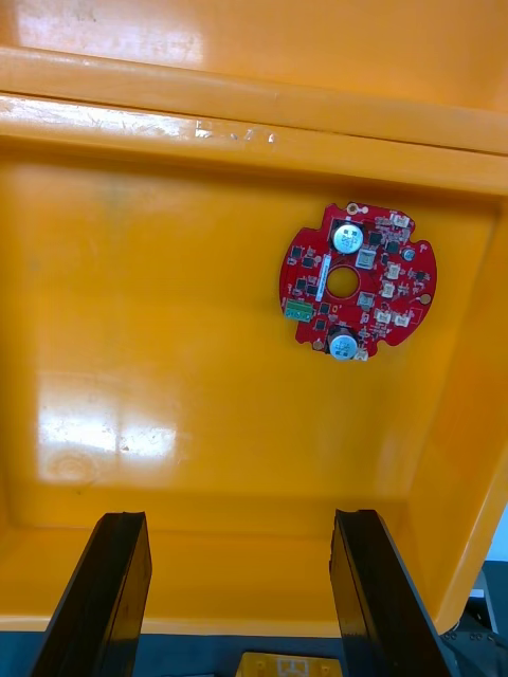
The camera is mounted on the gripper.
[request] How far is the spot at pixel (x=26, y=346) from me, looking through this camera?
[reply] Its depth is about 10.2in.
[request] Is the spot at pixel (x=274, y=332) at less than 20in from the camera?
[reply] Yes
[request] Is the spot at pixel (x=381, y=460) nearer the camera than the spot at pixel (x=380, y=201) is?
[reply] No
